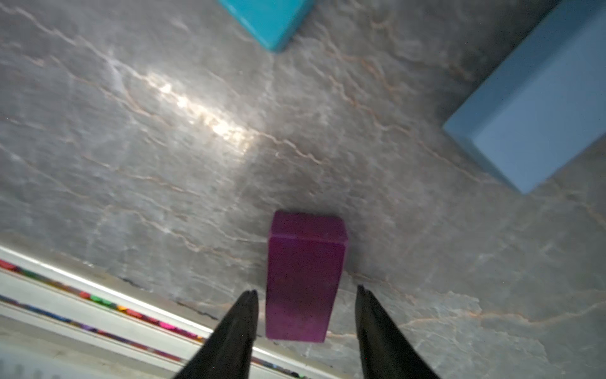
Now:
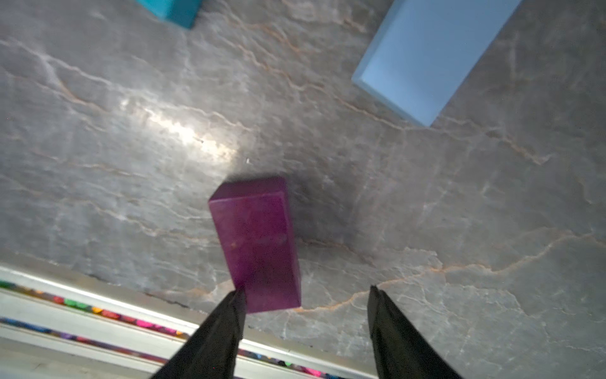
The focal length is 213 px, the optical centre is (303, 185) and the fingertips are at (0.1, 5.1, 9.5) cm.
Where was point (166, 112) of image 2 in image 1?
[235, 134]
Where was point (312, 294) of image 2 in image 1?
[344, 322]
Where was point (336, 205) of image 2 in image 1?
[391, 245]
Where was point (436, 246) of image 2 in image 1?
[480, 293]
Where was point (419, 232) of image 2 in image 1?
[467, 279]
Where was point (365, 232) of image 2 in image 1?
[413, 273]
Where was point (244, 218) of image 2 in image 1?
[300, 258]
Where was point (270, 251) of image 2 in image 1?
[314, 291]
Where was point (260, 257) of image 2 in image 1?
[303, 294]
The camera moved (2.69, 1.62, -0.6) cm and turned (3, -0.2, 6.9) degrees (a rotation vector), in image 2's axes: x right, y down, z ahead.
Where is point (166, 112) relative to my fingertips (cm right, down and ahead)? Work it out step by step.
In image 1: (235, 134)
Lens distortion: small
Without the rotation = (235, 134) rotated by (-3, 0.2, -6.9) degrees = (232, 154)
Parallax in x = 232 − 166 = 66 px
Pixels from centre = 232 − 303 = -71 px
Depth = (focal length × move right − pixels from centre × move ahead) / parallax = (213 × 2.69 − (-71) × (-0.6)) / 66 = (572.97 − 42.6) / 66 = 530.37 / 66 = 8.0 cm
Right of the camera ≈ -5.2 cm
Down from the camera ≈ -2.6 cm
From the fingertips = (right, down, depth) − fingertips = (-5.2, -2.6, 8.0) − (0.1, 5.1, 9.5) = (-5.3, -7.7, -1.5) cm
Between the fingers? no
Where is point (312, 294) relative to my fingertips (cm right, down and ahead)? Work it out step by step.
In image 1: (344, 322)
Lens distortion: small
Without the rotation = (344, 322) rotated by (-3, 0.2, -6.9) degrees = (364, 332)
Parallax in x = 364 − 312 = 52 px
Pixels from centre = 364 − 303 = 61 px
Depth = (focal length × move right − pixels from centre × move ahead) / parallax = (213 × 2.69 − 61 × (-0.6)) / 52 = (572.97 − (-36.6)) / 52 = 609.57 / 52 = 11.7 cm
Right of the camera ≈ 0.5 cm
Down from the camera ≈ 5.6 cm
From the fingertips = (right, down, depth) − fingertips = (0.5, 5.6, 11.7) − (0.1, 5.1, 9.5) = (0.4, 0.5, 2.2) cm
Between the fingers? no
